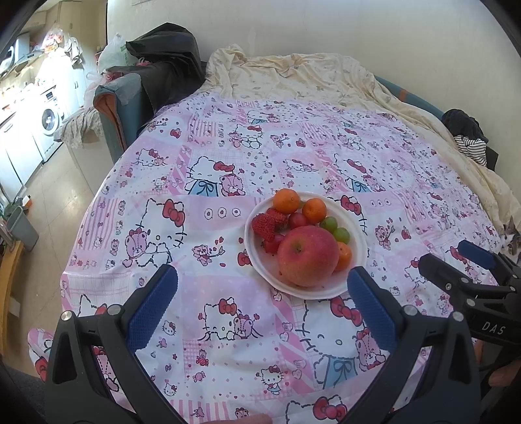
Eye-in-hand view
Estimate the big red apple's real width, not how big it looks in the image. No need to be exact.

78 millimeters

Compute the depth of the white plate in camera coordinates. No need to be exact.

312 millimeters

